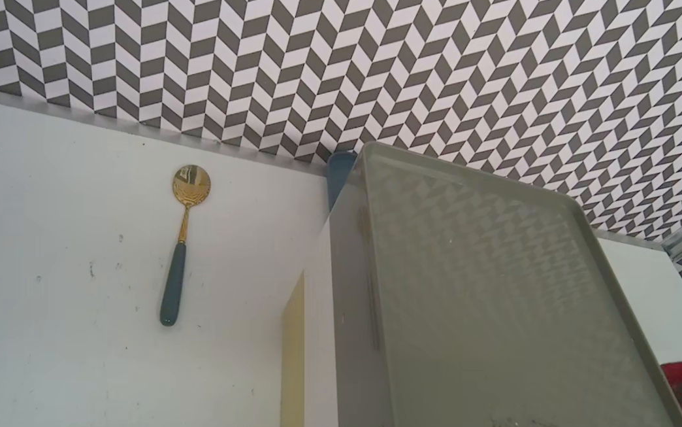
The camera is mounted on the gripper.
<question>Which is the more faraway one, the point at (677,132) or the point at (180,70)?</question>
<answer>The point at (677,132)</answer>
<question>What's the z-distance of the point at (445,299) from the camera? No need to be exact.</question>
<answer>27 centimetres</answer>
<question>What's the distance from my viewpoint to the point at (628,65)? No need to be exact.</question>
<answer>57 centimetres</answer>
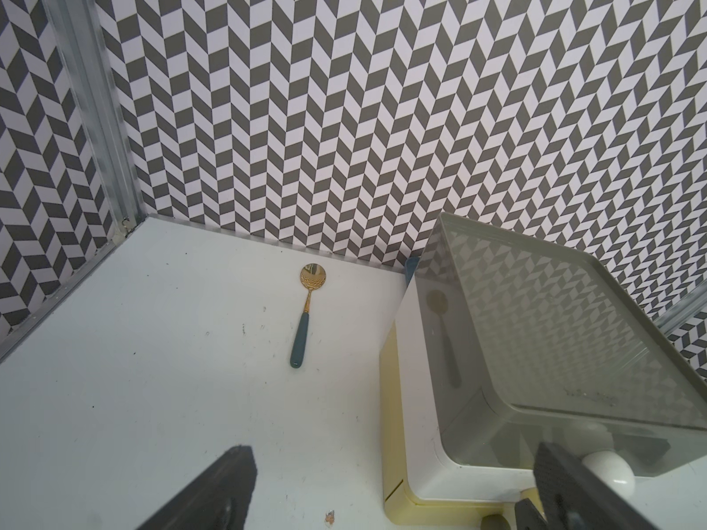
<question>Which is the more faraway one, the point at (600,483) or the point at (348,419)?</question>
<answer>The point at (348,419)</answer>
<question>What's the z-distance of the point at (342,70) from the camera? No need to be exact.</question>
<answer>42 centimetres</answer>
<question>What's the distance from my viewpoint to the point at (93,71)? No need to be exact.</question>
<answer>42 centimetres</answer>
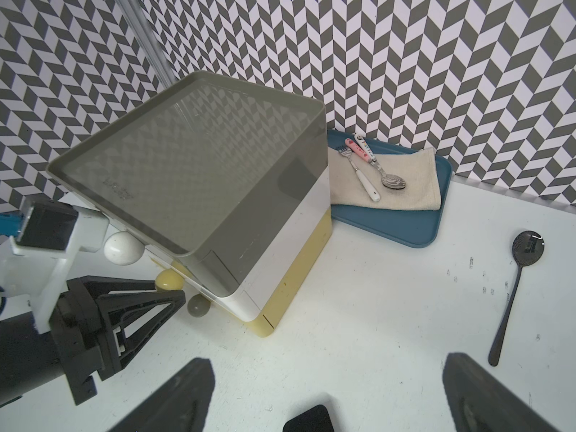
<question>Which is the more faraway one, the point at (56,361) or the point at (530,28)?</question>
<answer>The point at (530,28)</answer>
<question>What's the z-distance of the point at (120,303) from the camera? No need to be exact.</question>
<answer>25 centimetres</answer>
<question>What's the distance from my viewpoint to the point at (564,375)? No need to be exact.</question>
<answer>26 centimetres</answer>
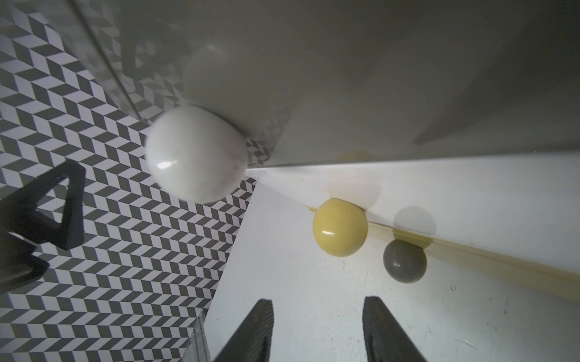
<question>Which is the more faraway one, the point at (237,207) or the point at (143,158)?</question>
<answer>The point at (237,207)</answer>
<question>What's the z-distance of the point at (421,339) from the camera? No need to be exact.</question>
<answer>16 centimetres</answer>
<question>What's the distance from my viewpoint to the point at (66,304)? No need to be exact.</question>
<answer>43 centimetres</answer>
